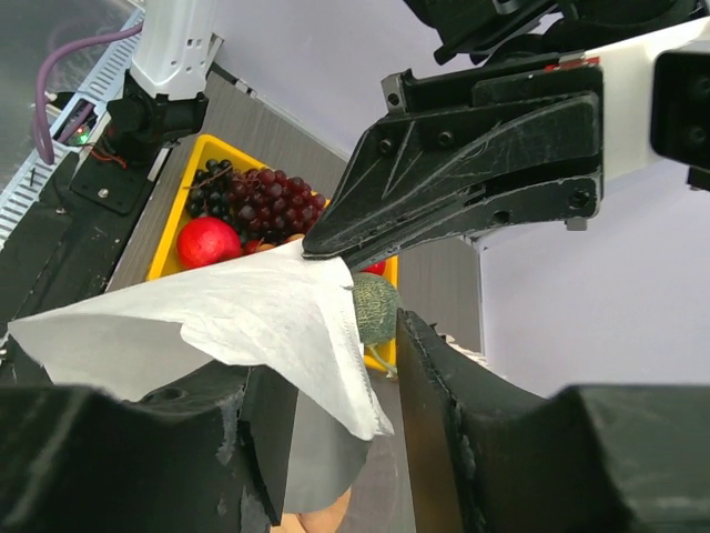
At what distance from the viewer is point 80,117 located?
1.803 feet

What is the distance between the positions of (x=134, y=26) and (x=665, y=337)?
3.099 ft

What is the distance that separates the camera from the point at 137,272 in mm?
525

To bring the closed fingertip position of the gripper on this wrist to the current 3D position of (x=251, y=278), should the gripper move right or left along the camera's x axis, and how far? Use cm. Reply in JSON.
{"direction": "left", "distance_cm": 3.3}

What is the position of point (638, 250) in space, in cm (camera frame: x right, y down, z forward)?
(51.4, -2.9, 78.5)

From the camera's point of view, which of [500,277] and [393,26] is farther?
[500,277]

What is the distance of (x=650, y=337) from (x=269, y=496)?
0.800 metres

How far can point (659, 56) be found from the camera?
165mm

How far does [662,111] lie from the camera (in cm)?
17.0

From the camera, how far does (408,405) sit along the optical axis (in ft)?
0.364

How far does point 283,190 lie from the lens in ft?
1.943

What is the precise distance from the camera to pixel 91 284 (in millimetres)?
488

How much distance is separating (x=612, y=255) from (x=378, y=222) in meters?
0.806

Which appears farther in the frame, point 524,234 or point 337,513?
point 524,234

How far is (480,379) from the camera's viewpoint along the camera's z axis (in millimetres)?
85

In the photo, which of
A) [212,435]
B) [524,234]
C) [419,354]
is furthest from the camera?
[524,234]

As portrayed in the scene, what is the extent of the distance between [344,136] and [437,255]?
1.063 feet

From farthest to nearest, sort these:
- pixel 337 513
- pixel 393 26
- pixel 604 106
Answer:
pixel 393 26 > pixel 337 513 > pixel 604 106

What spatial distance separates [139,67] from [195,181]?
0.159 meters

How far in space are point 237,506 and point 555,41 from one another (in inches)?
9.24

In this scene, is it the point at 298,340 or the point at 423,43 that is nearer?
the point at 298,340

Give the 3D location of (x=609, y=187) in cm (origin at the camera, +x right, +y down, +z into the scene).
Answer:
(52.0, -16.2, 88.6)

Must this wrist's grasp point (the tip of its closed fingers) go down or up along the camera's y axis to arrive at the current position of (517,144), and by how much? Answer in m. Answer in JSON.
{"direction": "up", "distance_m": 0.065}

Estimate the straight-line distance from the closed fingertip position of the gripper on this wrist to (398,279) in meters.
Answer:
0.691

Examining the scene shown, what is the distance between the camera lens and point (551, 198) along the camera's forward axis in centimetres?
18.0

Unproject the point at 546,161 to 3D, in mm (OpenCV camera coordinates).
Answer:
(75, -41, 172)

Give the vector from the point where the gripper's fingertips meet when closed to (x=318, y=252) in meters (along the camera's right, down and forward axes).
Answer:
(-0.012, -0.023, 0.020)
